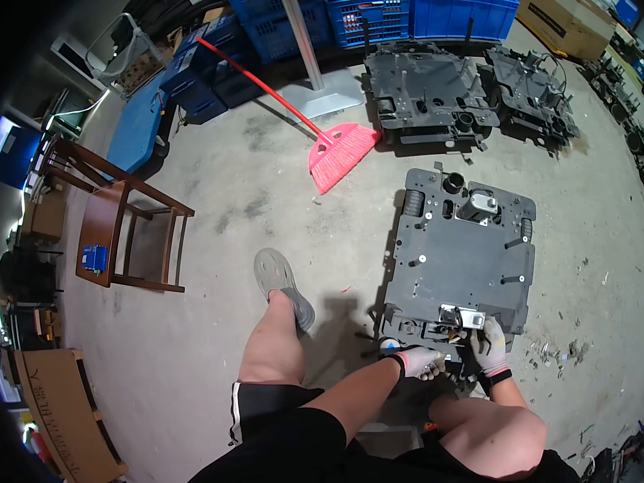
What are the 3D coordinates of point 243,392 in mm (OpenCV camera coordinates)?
(-122, 216, 301)

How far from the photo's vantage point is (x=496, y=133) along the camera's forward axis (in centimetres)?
75.3

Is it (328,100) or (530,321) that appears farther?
(328,100)

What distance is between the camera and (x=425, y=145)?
808mm

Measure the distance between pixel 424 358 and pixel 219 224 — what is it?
86.2cm

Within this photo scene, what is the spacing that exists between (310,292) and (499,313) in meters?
0.59

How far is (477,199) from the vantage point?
487 mm

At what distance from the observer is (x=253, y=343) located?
0.44m

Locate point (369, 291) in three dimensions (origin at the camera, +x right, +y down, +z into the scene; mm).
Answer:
(148, 159, 765)

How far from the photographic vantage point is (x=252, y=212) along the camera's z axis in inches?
36.13

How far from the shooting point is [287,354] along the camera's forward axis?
0.42 metres

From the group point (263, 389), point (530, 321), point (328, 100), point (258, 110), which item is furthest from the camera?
point (258, 110)

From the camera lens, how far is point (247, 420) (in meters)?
0.28

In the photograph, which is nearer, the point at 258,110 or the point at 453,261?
the point at 453,261

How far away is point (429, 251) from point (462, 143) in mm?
515

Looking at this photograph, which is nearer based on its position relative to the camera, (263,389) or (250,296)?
(263,389)

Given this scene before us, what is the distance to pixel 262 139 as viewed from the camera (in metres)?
0.98

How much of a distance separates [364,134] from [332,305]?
0.61 metres

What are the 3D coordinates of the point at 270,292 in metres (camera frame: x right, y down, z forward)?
(-0.160, 0.152, 0.734)

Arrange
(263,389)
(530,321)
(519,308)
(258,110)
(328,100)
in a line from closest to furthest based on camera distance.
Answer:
(263,389) < (519,308) < (530,321) < (328,100) < (258,110)

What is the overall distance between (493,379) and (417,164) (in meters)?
0.73

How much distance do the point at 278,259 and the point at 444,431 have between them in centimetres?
66.8

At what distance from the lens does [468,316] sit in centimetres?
44.4
